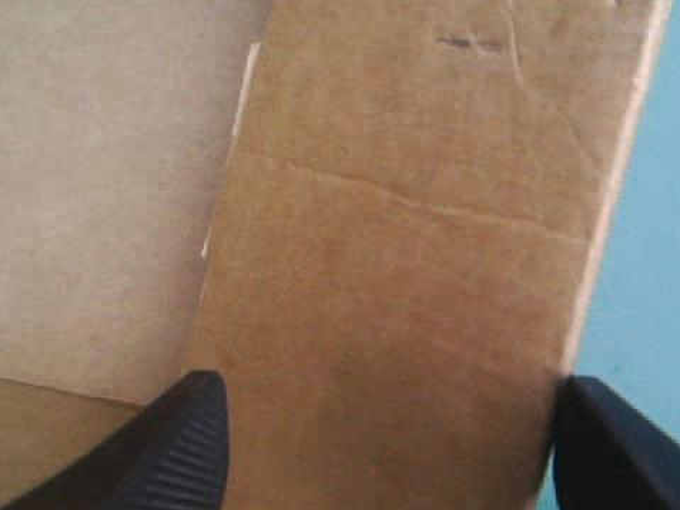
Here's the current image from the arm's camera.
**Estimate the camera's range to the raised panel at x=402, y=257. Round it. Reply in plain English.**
Seen from the camera, the raised panel at x=402, y=257 lies at a depth of 0.14 meters.

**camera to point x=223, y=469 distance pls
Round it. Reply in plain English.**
Looking through the camera, point x=223, y=469 is about 0.12 meters away.

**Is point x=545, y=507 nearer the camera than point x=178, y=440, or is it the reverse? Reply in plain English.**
Of point x=545, y=507 and point x=178, y=440, nearest the camera position is point x=178, y=440.

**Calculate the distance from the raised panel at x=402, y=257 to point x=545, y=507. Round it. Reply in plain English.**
The Euclidean distance from the raised panel at x=402, y=257 to point x=545, y=507 measures 0.13 meters.

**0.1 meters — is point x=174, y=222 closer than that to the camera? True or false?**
false

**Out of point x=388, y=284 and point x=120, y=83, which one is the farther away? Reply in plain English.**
Out of point x=388, y=284 and point x=120, y=83, the one further from the camera is point x=120, y=83.

